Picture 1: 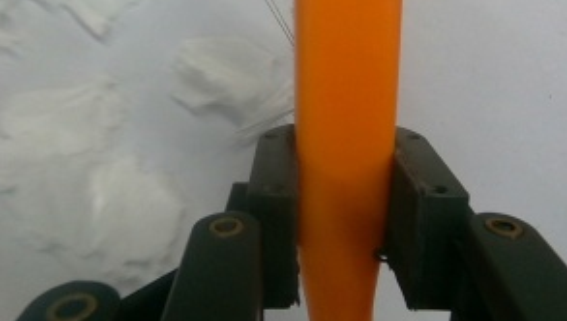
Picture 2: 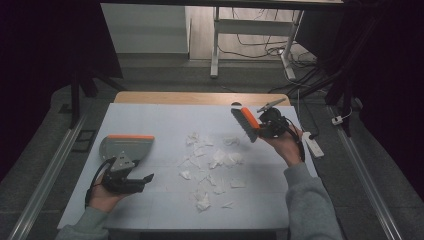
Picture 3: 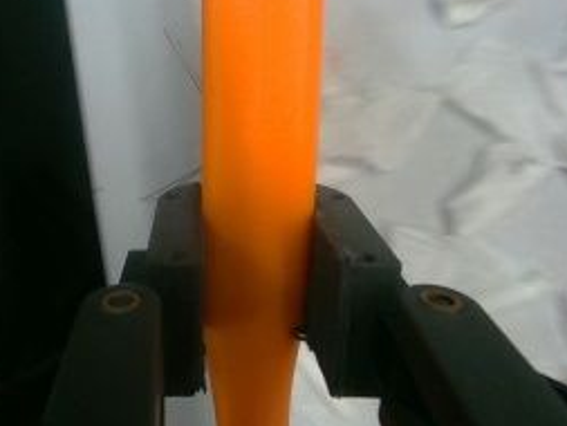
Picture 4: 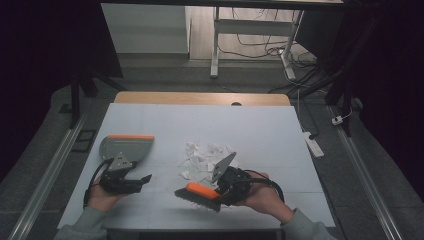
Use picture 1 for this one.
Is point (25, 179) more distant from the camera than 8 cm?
Yes.

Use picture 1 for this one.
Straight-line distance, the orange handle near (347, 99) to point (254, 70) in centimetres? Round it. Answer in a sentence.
It's about 14 cm.

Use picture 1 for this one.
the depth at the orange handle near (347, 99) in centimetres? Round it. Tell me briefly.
Maybe 9 cm.

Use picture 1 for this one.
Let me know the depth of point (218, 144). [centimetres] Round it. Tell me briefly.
Roughly 21 cm from the viewpoint.

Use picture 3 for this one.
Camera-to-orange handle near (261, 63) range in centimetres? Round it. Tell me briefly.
8 cm or so.

